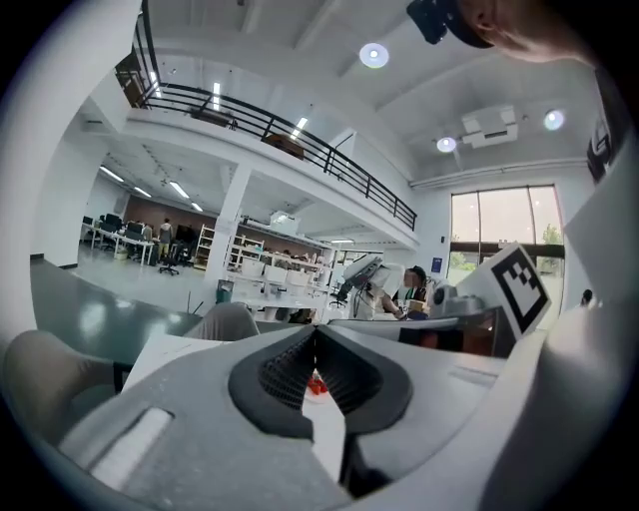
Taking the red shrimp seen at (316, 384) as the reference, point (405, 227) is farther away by 11.6 feet.
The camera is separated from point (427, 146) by 12.4 feet.
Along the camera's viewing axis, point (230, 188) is 6.2 feet out.
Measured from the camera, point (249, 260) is 7.3 feet away.
